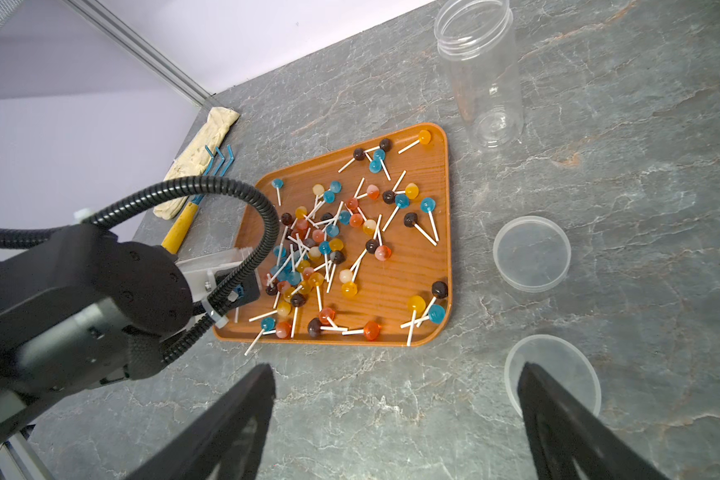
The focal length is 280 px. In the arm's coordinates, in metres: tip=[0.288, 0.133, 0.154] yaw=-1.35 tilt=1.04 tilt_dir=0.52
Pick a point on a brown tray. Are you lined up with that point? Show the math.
Brown tray: at (390, 281)
Going straight down, the gripper lands at: (482, 388)
Offset right in the picture ≈ -0.073 m
Offset up in the picture ≈ 0.084 m
Picture right, in the arm's axes = (cos(yaw), sin(yaw)) = (cos(-1.35), sin(-1.35)) = (0.219, -0.976)
Picture up, in the arm's axes = (-sin(yaw), cos(yaw)) = (0.976, 0.219)
Move = offset right × picture right + offset up × picture up = -0.073 × (0.219, -0.976) + 0.084 × (0.976, 0.219) = (0.066, 0.090) m
Target = tip + move = (0.288, 0.133) + (0.066, 0.090) = (0.354, 0.223) m
Distance to move = √(0.066² + 0.090²) = 0.112 m
Lined up (within 0.02 m)? 0.112 ≥ 0.02, so no
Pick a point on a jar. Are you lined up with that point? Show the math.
Jar: at (473, 31)
Going straight down, the gripper lands at: (482, 388)
Offset right in the picture ≈ 0.047 m (measured in the arm's xy plane; from this camera angle, the point appears left of the landing spot)
Offset up in the picture ≈ 0.209 m
Picture right, in the arm's axes = (cos(yaw), sin(yaw)) = (cos(-1.35), sin(-1.35)) = (0.219, -0.976)
Picture up, in the arm's axes = (-sin(yaw), cos(yaw)) = (0.976, 0.219)
Move = offset right × picture right + offset up × picture up = 0.047 × (0.219, -0.976) + 0.209 × (0.976, 0.219) = (0.214, 0.000) m
Target = tip + move = (0.288, 0.133) + (0.214, 0.000) = (0.502, 0.133) m
Distance to move = √(0.214² + 0.000²) = 0.214 m
Lined up (within 0.02 m)? 0.214 ≥ 0.02, so no
